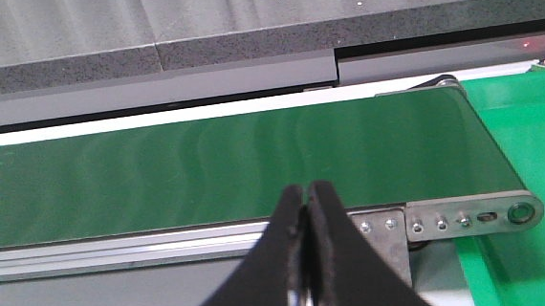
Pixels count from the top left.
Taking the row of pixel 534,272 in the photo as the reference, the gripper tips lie above it.
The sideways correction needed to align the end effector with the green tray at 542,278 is 15.1 centimeters to the right.
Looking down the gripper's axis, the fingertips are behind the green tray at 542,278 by 14.9 centimeters.
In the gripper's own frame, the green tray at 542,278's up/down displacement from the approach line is 15.1 centimeters down.
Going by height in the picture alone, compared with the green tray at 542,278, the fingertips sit higher.
